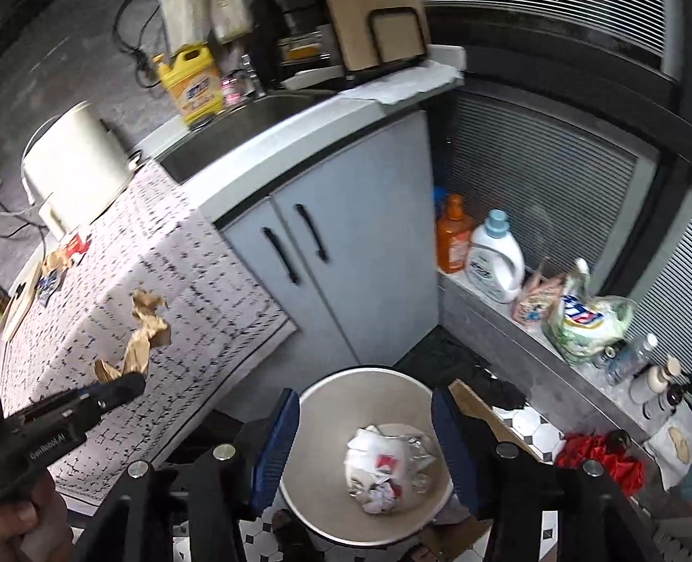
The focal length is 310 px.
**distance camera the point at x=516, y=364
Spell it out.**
eighty-two centimetres

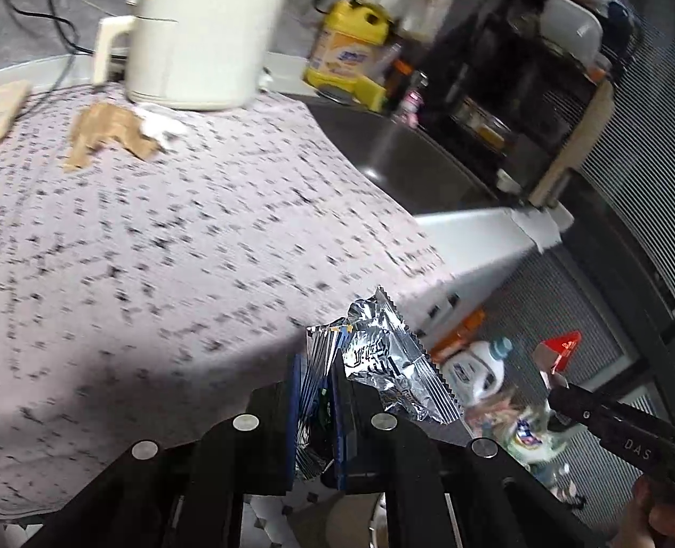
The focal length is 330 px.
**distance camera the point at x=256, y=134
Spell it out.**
thirty-nine centimetres

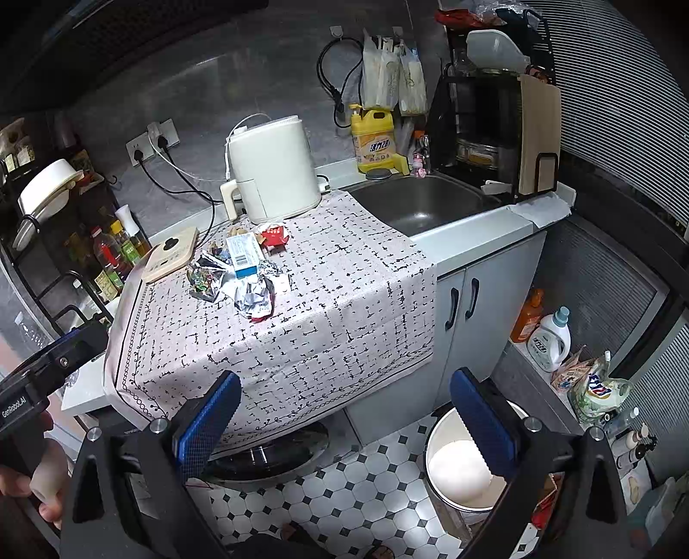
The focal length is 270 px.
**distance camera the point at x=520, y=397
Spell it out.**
eighty-nine centimetres

